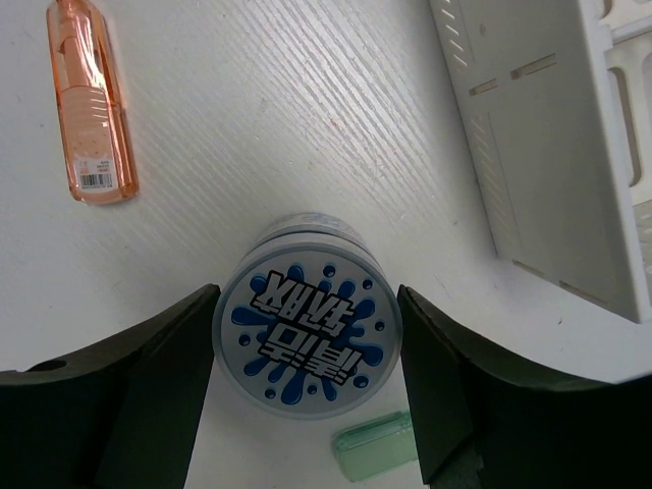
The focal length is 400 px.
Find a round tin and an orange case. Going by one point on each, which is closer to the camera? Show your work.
Round tin: at (304, 343), depth ~ 13.4 cm
Orange case: at (93, 102), depth ~ 16.7 cm
Comparison: 13.4 < 16.7
Answer: round tin
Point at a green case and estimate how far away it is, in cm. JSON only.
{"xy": [379, 446], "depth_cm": 21.2}
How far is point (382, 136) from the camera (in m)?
0.188
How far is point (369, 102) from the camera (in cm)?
18.4
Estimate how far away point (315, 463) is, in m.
0.223
